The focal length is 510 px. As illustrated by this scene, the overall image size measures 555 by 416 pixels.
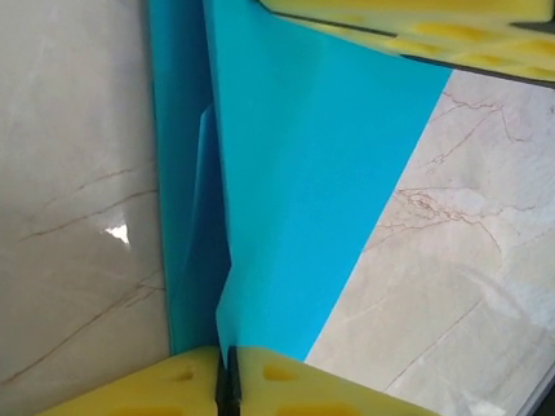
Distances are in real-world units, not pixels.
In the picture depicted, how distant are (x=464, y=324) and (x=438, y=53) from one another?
0.399 feet

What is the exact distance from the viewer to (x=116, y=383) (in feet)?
0.243

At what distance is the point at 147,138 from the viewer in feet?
0.240

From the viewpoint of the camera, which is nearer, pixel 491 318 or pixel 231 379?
pixel 231 379

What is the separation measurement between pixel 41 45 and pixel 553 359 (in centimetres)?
31.4

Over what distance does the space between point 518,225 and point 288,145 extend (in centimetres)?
14.3

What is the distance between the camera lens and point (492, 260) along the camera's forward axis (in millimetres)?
192

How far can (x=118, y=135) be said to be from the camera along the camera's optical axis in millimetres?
69

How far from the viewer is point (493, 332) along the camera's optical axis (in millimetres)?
211

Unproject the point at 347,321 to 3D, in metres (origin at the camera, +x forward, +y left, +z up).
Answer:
(0.128, -0.017, -0.027)

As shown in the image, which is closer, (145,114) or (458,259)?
(145,114)

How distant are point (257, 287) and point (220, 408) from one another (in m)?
0.027

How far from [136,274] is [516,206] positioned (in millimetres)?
163

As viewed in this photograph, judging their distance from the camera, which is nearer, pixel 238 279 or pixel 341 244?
pixel 238 279

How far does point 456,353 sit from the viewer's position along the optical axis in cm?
18.6

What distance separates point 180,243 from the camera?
3.20 inches

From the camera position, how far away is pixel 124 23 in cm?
6.6

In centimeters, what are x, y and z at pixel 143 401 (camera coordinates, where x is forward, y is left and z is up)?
(7.0, 1.9, -2.7)

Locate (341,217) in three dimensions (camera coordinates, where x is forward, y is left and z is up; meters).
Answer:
(0.110, -0.013, -0.002)

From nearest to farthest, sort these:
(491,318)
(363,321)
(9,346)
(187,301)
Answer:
(9,346) → (187,301) → (363,321) → (491,318)

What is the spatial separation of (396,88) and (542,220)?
14.5cm

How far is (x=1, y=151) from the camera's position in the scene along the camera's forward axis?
0.058m

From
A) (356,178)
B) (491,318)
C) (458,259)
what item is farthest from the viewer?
(491,318)
